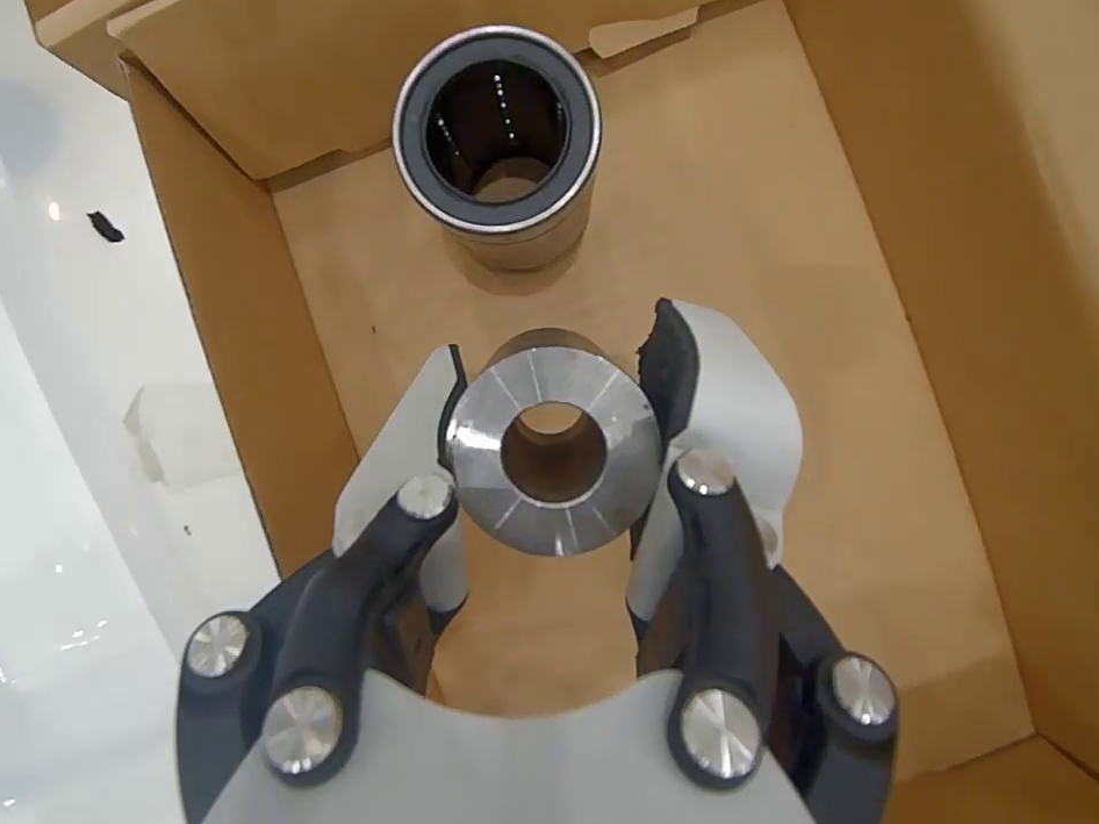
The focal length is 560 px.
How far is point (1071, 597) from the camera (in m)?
0.14
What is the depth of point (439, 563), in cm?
8.8
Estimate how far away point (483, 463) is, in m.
0.10
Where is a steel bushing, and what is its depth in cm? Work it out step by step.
Location: (613, 455)
Opposite edges: (510, 354), (597, 548)
Size in the image = √((597 - 510)² + (548 - 354)²) = 213 px
Real size ≈ 4.0 cm
Distance from the camera = focal length · real size / size in the image = 560 · 4.0 / 213 = 10.5 cm
